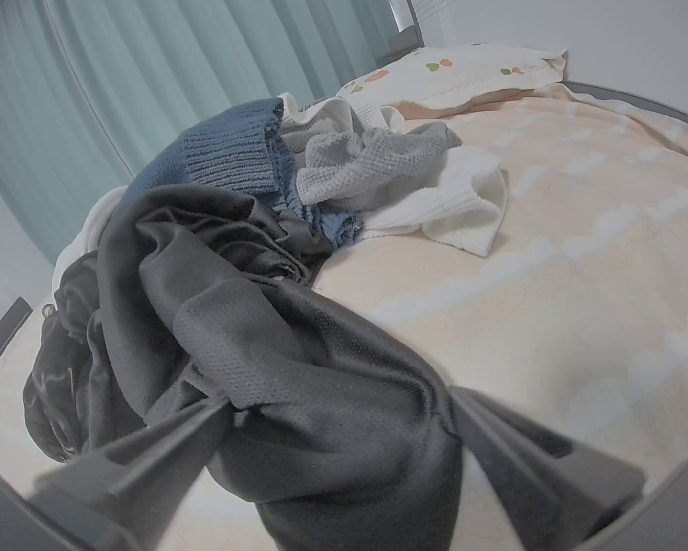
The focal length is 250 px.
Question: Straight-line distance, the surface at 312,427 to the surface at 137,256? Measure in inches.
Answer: about 4.5 in

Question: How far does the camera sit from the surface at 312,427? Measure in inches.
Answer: about 3.0 in

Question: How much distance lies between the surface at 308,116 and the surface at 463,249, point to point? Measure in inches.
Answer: about 6.4 in

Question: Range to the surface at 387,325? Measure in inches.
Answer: about 4.9 in

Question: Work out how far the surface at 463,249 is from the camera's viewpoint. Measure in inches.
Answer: about 5.7 in

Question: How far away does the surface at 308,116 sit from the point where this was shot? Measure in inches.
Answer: about 7.5 in

